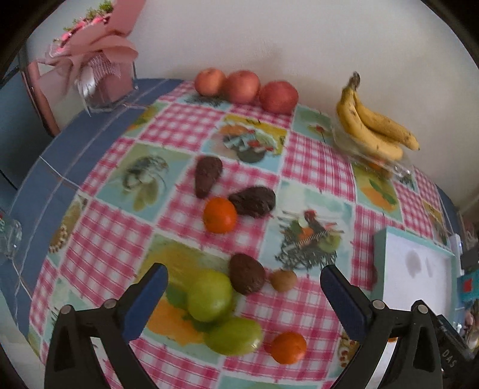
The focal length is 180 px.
After a quarter turn clockwise of the image, which of the orange near (x=288, y=348) or the dark avocado lies closer to the left edge?
a. the orange b. the dark avocado
a

Zoomed in at the top of this image and scrolling down, which of the orange near (x=288, y=348) or the small brown fruit near (x=283, y=280) comes into view first?
a. the small brown fruit b. the orange
a

